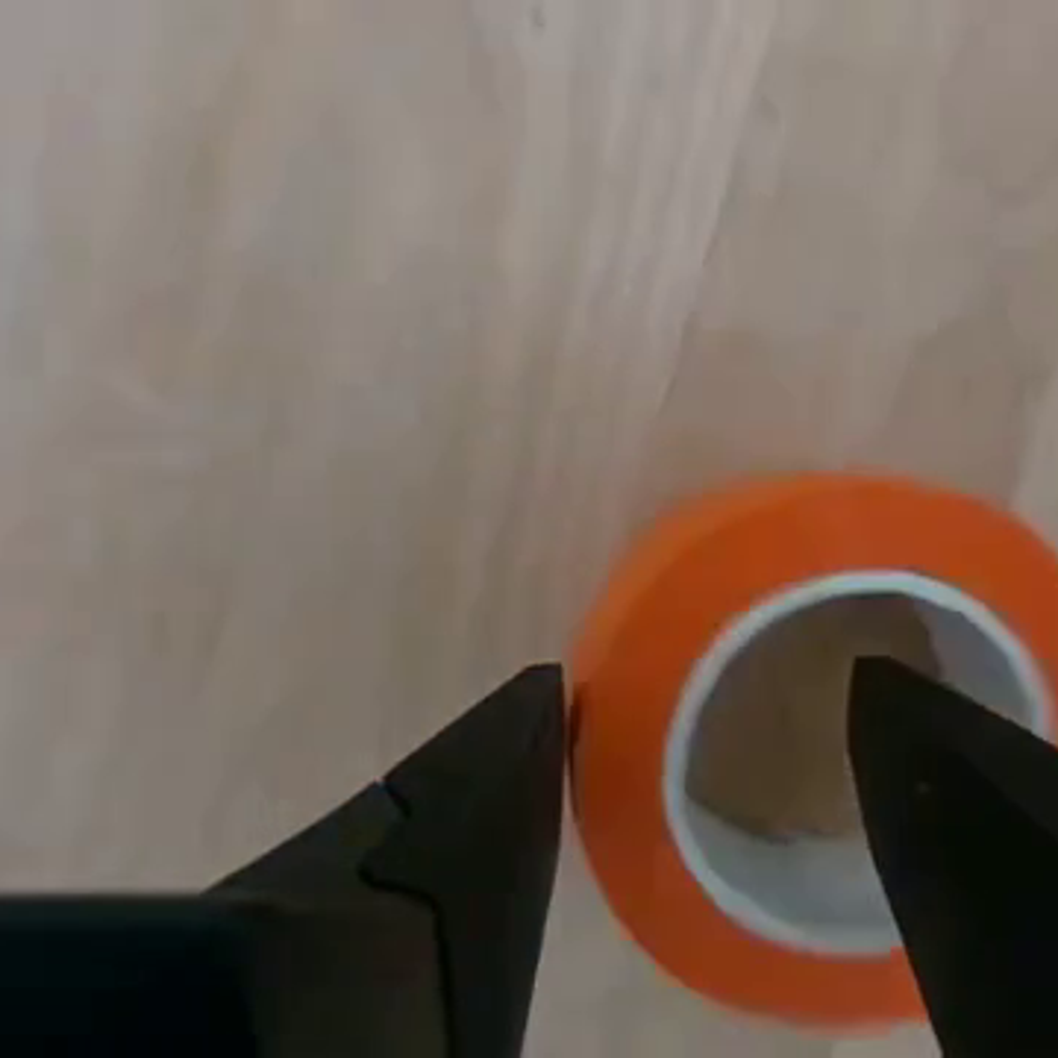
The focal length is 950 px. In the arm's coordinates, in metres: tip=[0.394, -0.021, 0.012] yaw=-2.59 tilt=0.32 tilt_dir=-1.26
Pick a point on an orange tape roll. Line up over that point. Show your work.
Orange tape roll: at (756, 912)
Spot straight below the gripper: (702, 694)
Offset right in the image ≈ 0.004 m
Offset up in the image ≈ -0.020 m
Image right, in the arm's axes = (cos(yaw), sin(yaw)) = (cos(-2.59), sin(-2.59)) = (-0.852, -0.524)
Image up, in the arm's axes = (-sin(yaw), cos(yaw)) = (0.524, -0.852)
Move = offset right × image right + offset up × image up = 0.004 × (-0.852, -0.524) + (-0.020) × (0.524, -0.852) = (-0.014, 0.015) m
Target = tip + move = (0.394, -0.021) + (-0.014, 0.015) = (0.380, -0.006) m
Distance to move = √((-0.014)² + 0.015²) = 0.021 m
Lined up already (within 0.02 m)? 0.021 ≥ 0.02, so no
